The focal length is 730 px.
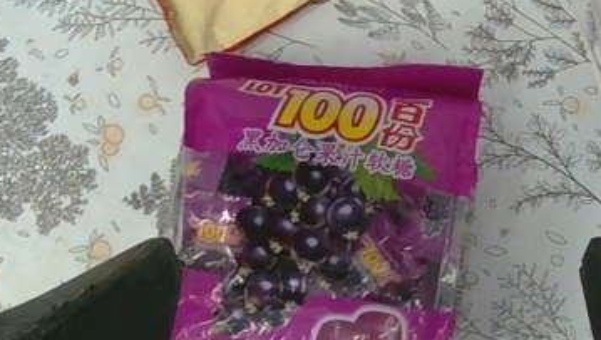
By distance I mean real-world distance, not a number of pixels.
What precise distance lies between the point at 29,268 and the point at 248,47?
0.16 meters

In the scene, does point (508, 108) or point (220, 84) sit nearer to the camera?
point (220, 84)

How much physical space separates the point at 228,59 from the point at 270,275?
0.10 metres

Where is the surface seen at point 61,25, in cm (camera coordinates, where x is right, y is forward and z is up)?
(-12.6, 40.0, 7.7)

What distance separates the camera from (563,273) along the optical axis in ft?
1.17

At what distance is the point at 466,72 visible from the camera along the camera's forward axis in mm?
316

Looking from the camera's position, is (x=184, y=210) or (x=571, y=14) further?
(x=571, y=14)

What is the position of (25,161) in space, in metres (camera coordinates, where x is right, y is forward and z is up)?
(-0.140, 0.392, 0.004)

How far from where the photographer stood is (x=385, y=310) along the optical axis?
295 mm

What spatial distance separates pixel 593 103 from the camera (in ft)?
1.20

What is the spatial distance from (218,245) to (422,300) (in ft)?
0.28

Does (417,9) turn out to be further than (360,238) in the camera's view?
Yes

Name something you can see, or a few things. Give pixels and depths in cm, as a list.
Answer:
- purple bag (320, 307): 29.5 cm

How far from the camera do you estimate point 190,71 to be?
390 millimetres

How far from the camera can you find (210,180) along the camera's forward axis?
306 millimetres

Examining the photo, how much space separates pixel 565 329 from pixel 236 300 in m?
0.17

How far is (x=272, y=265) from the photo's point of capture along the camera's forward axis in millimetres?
298

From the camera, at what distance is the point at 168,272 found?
0.484ft
